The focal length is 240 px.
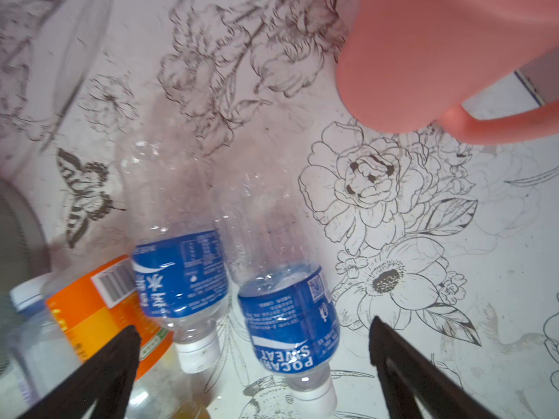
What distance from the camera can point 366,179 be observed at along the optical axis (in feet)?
0.684

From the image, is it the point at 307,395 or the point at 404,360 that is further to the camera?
the point at 307,395

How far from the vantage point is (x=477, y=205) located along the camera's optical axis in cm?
20.8

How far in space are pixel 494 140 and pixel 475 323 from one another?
13.3 centimetres

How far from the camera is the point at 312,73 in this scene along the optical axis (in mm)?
209

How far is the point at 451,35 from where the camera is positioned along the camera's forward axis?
104mm

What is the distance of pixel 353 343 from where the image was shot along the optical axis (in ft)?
0.681

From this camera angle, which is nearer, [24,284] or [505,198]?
[24,284]

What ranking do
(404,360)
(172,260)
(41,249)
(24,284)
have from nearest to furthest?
(404,360), (172,260), (24,284), (41,249)

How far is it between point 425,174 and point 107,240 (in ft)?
0.944

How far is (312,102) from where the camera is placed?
20.9 cm

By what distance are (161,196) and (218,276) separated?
0.097 metres

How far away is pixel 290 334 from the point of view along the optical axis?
0.146m

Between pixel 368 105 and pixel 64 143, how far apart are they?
0.914 feet

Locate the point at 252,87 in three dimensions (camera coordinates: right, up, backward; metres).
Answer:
(-0.026, 0.102, -0.209)

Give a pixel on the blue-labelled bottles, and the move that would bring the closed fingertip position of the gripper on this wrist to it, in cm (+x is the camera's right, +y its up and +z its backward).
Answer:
[289, 318], offset (1.5, -1.3, -5.1)

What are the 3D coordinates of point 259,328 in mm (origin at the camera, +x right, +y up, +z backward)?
(-13, -70, -150)

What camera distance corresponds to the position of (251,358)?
20.8 cm
